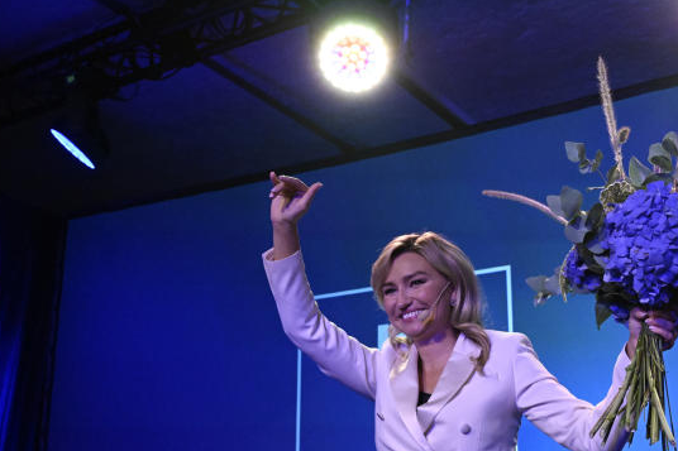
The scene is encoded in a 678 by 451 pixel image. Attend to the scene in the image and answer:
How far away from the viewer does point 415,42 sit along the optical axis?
3.89 m

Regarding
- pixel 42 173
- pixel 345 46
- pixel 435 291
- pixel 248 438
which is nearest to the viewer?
pixel 435 291

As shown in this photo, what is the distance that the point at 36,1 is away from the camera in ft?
12.4

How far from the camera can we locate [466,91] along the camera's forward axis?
4.25m

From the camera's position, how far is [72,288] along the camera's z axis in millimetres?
5575

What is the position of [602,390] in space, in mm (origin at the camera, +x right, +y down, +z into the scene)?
(1160, 730, 3641)

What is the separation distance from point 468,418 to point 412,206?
2.92m

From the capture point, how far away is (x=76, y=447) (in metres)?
5.19

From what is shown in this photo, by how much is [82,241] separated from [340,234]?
1931 millimetres

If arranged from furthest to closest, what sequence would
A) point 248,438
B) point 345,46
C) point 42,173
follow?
point 42,173 → point 248,438 → point 345,46

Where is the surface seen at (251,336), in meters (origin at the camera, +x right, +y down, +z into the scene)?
(-0.48, 0.61, 4.72)

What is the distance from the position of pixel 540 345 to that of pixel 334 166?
1635 millimetres

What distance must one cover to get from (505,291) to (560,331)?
33 centimetres

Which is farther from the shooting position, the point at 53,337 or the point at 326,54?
the point at 53,337

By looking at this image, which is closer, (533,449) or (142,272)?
(533,449)

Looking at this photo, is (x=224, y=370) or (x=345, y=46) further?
(x=224, y=370)

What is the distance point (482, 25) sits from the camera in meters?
3.73

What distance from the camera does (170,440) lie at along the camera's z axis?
15.9 ft

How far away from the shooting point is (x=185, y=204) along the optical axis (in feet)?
17.2

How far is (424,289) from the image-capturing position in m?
1.71

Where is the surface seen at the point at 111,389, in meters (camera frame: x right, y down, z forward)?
(-1.33, 0.97, 5.17)

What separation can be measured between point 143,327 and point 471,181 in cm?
218

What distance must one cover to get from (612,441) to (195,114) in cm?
353
